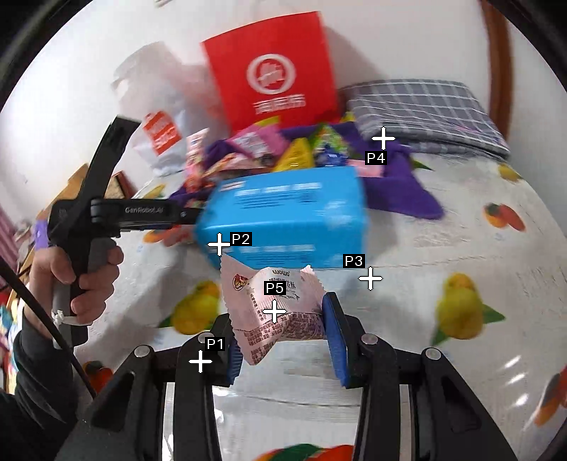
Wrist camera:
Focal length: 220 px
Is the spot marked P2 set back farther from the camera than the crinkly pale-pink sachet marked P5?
Yes.
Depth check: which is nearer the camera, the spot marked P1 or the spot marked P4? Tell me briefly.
The spot marked P1, by the look of it.
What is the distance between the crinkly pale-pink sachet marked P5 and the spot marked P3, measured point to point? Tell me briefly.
Roughly 0.119 m.
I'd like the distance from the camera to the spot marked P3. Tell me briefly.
Close to 0.182 m.
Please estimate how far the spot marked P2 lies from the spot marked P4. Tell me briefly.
About 0.284 m.
